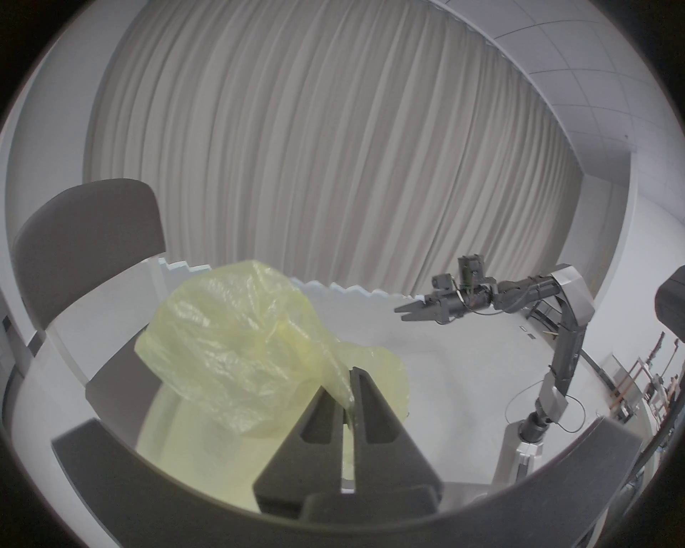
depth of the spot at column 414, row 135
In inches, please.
Approximately 43.9 in
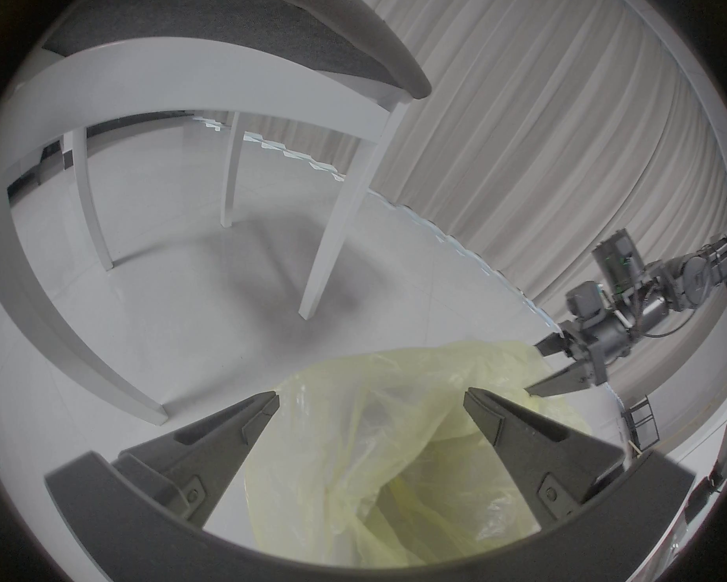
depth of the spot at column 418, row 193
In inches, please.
Approximately 46.6 in
